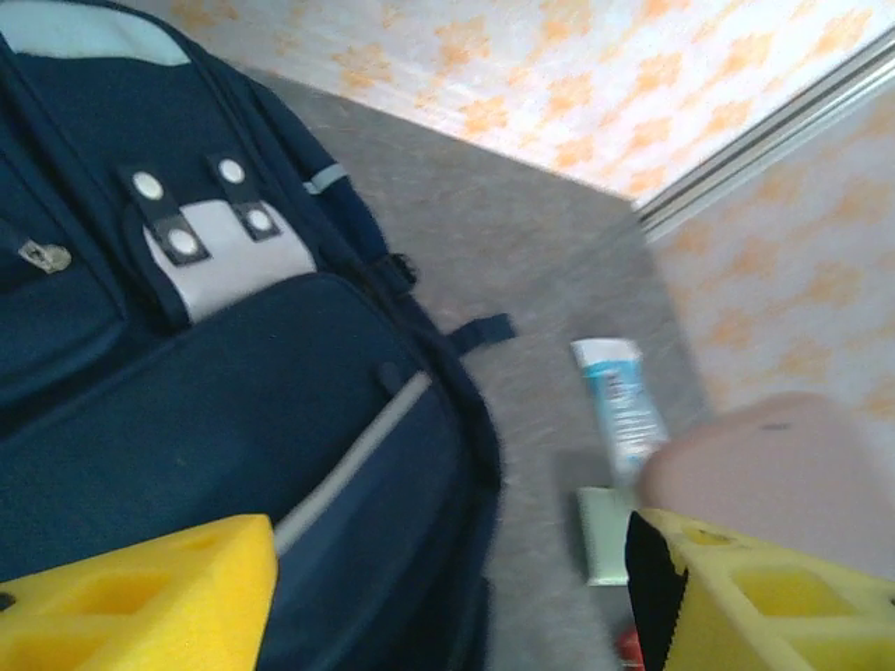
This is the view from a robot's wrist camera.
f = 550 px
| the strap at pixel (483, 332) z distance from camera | 0.478 m |
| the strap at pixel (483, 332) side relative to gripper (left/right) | right |
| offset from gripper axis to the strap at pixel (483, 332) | right 0.030 m, down 0.132 m |
